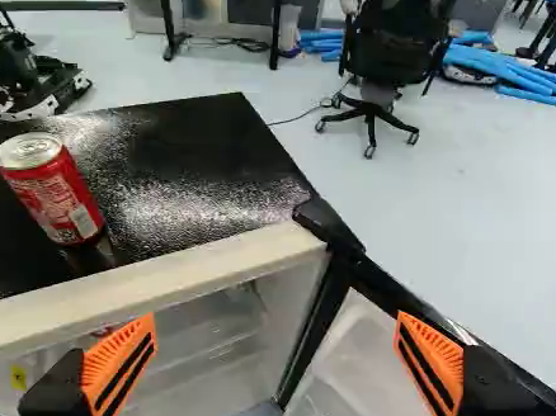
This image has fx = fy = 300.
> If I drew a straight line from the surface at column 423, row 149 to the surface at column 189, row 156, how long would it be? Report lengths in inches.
78.8 inches.
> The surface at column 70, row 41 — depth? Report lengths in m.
2.805 metres.
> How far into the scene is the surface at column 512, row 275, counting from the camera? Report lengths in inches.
55.1 inches.
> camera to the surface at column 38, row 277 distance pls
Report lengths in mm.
297 millimetres.
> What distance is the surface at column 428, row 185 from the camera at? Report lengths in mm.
1832 millimetres.
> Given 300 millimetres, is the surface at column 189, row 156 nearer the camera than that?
No.
